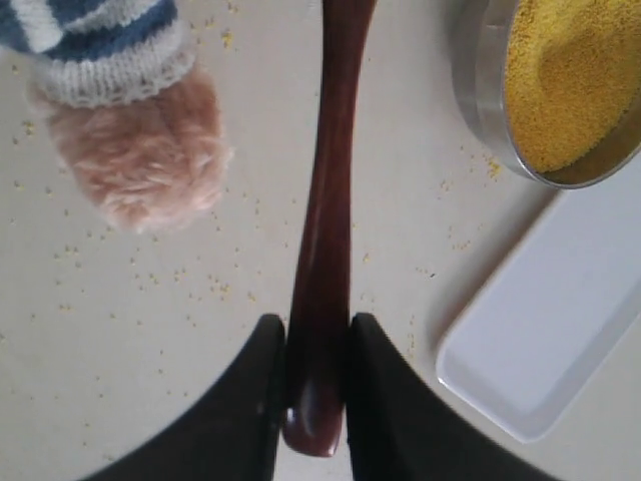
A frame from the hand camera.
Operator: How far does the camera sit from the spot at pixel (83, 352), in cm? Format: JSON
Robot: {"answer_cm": 24.6}
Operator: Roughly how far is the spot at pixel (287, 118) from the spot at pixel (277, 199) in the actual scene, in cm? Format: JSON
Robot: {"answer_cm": 4.3}
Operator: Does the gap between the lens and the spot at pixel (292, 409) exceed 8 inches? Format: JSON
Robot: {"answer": false}
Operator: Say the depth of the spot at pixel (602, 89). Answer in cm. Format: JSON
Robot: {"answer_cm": 28.5}
